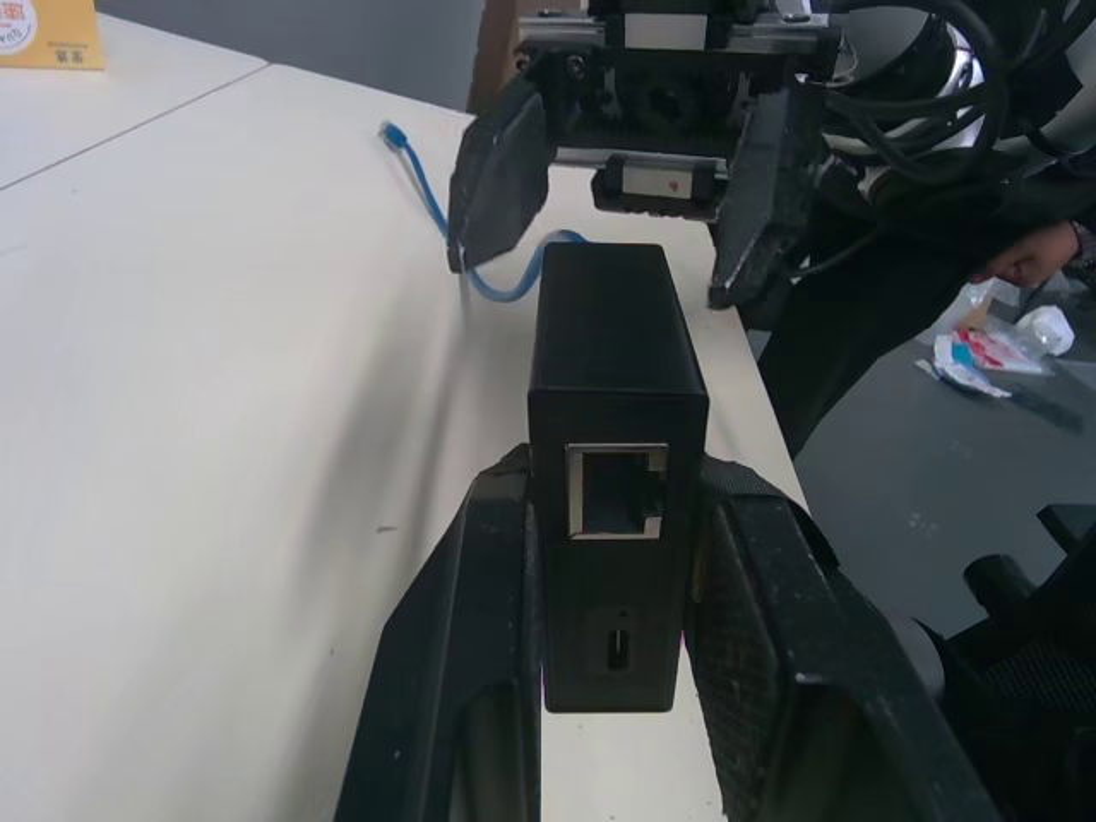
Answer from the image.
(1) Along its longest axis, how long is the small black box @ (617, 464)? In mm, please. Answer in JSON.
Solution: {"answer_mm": 72}
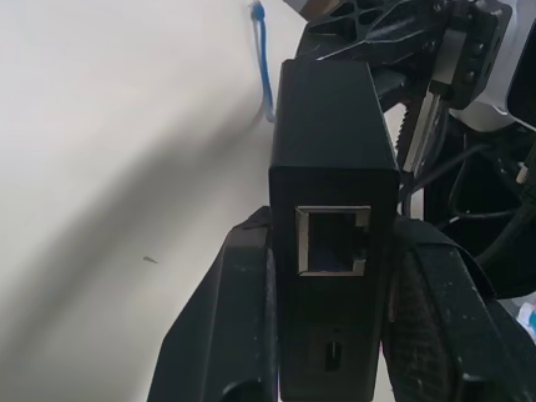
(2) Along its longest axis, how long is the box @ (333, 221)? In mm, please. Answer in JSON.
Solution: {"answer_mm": 71}
